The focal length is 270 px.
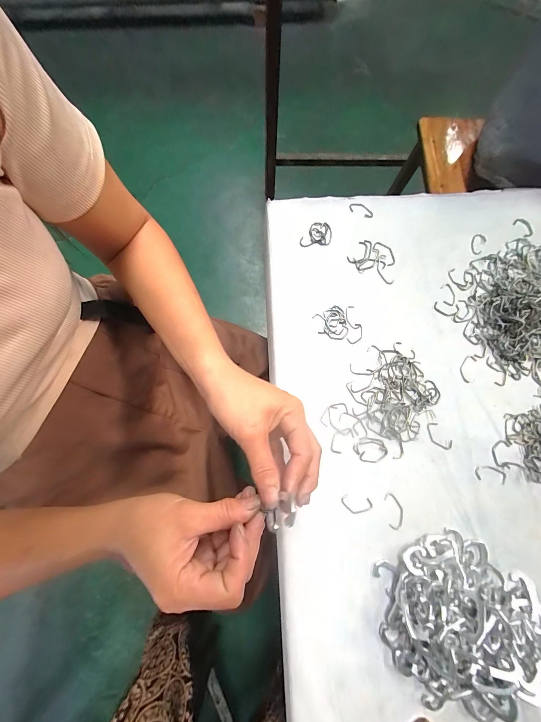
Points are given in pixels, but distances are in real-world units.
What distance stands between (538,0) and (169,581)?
83.80 inches

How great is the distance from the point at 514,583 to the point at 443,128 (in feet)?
2.910

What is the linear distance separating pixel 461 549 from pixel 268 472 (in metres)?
0.269

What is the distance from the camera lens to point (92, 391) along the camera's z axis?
0.307 metres

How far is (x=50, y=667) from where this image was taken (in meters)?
0.894

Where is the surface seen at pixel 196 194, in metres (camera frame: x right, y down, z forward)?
(-0.456, -1.028, 1.671)

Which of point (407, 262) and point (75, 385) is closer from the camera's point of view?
point (75, 385)

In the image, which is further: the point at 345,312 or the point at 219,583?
the point at 345,312

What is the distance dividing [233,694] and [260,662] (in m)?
0.102

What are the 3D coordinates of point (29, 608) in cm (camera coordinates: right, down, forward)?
(-80.0, 82.0, 89.7)

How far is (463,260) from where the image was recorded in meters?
0.395

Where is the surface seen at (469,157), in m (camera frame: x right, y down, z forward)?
(0.457, -0.467, 0.619)

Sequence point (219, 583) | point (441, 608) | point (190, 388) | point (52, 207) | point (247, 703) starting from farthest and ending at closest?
1. point (247, 703)
2. point (190, 388)
3. point (441, 608)
4. point (52, 207)
5. point (219, 583)

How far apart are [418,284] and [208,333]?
1.024 feet

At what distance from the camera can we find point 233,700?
30.89 inches

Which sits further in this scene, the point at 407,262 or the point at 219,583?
the point at 407,262

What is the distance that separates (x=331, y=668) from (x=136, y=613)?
3.313 ft

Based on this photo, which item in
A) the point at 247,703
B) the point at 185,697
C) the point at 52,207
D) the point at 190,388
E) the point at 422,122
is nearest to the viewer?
the point at 52,207

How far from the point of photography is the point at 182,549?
0.185 meters

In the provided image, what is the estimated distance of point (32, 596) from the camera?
2.964 feet

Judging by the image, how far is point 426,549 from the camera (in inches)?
11.56

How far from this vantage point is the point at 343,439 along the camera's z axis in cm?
33.4

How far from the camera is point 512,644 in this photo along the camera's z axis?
250 millimetres
